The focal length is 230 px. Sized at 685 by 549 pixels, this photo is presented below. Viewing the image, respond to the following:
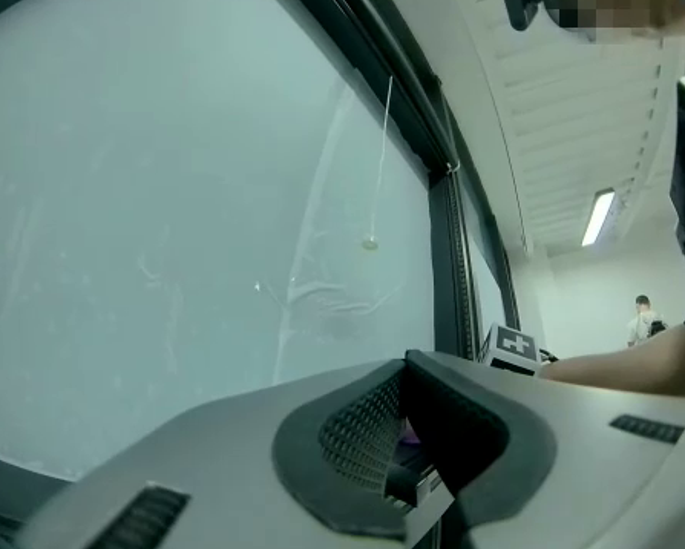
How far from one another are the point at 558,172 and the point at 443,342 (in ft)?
7.236

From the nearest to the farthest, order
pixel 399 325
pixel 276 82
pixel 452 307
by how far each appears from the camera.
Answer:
1. pixel 276 82
2. pixel 399 325
3. pixel 452 307

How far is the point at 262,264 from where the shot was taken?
22.8cm

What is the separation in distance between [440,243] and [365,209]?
291mm

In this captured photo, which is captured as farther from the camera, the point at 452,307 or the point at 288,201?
the point at 452,307

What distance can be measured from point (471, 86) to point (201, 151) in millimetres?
1674

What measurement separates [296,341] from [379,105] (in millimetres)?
563

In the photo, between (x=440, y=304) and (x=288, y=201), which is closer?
(x=288, y=201)

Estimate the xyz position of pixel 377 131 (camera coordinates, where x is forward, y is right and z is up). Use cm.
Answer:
(45.8, 6.7, 32.2)

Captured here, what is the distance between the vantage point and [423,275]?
0.508 metres

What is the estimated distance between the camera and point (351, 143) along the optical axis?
374 mm

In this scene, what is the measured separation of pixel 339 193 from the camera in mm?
331

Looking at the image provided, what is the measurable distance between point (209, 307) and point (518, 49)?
72.14 inches

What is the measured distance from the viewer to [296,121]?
283mm

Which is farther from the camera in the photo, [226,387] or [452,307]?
[452,307]

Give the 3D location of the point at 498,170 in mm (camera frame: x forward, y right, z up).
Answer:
(1567, 1326, 898)

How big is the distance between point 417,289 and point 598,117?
2.098 m

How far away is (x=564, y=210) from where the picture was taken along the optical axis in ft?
5.636

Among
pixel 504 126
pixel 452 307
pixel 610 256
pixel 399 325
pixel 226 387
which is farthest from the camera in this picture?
pixel 610 256

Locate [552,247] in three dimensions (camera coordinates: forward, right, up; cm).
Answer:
(230.9, 282.9, 30.6)

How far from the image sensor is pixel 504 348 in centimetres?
21.0

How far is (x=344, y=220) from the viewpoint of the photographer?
0.332m

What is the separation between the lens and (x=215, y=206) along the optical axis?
0.652 feet
